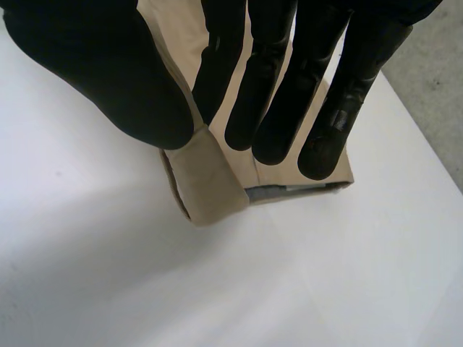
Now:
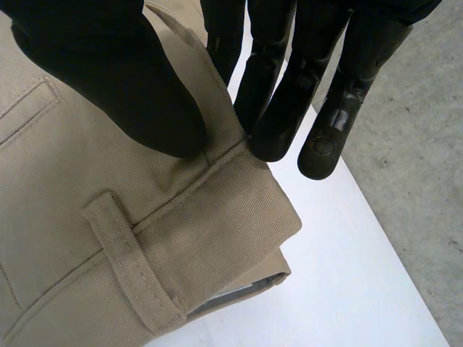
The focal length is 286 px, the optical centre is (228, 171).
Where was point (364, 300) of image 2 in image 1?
[408, 210]
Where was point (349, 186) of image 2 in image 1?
[398, 113]
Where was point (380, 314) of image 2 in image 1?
[424, 222]
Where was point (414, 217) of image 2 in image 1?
out of view
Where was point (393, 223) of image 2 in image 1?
[445, 145]
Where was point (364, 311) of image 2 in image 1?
[406, 218]
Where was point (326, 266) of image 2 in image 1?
[370, 180]
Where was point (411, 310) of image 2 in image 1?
[460, 222]
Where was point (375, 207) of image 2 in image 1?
[427, 131]
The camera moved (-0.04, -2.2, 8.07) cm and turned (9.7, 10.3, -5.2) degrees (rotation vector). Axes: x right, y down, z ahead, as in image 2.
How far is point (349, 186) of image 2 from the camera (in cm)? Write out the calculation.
In image 1: (398, 113)
Lens distortion: small
Without the rotation = (398, 113) rotated by (-9.7, -10.3, 5.2) degrees = (335, 177)
Parallax in x = 335 - 349 = -14 px
Pixels from centre = 335 - 228 = 107 px
Depth = (focal length * move right - pixels from centre * move ahead) / parallax = (286 * (-0.04) - 107 * 8.07) / (-14) = (-11.44 - 863.49) / (-14) = -874.93 / (-14) = 62.5 cm
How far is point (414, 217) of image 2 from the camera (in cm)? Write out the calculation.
In image 1: out of view, so can't triangulate
Depth ≈ 60.4 cm
